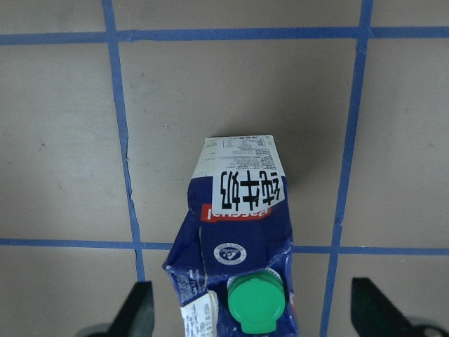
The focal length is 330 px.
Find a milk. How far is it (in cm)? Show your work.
Position in the image: (242, 232)
Edge pixels: (175, 240), (292, 235)
Apparent size = √((292 − 175)² + (240 − 235)²) = 117 px
Real size ≈ 6.8 cm
Depth = focal length × real size / apparent size = 330 × 6.8 / 117 = 19.2 cm
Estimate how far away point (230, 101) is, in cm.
32.9
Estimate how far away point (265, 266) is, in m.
0.168
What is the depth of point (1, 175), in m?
0.377
